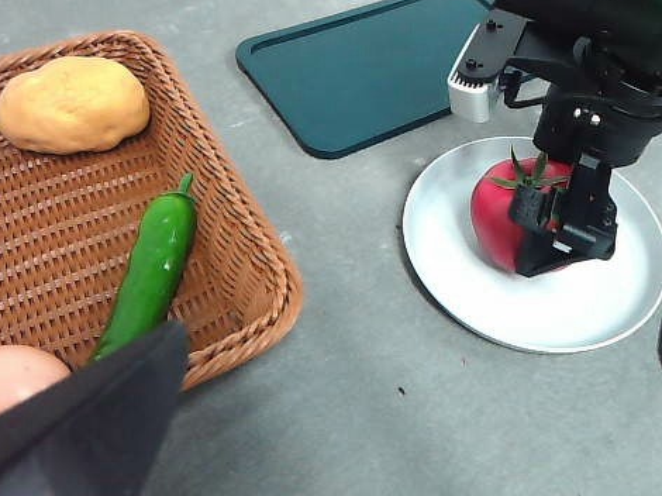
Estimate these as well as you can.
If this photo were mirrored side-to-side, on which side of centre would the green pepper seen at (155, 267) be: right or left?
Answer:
right
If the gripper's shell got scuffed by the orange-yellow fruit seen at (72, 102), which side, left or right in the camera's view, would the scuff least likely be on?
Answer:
right
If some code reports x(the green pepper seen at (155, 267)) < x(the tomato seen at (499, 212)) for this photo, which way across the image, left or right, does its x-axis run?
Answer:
right
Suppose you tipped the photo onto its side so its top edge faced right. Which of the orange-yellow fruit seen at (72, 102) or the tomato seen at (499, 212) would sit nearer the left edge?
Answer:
the tomato
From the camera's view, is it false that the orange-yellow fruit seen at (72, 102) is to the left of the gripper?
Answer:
no
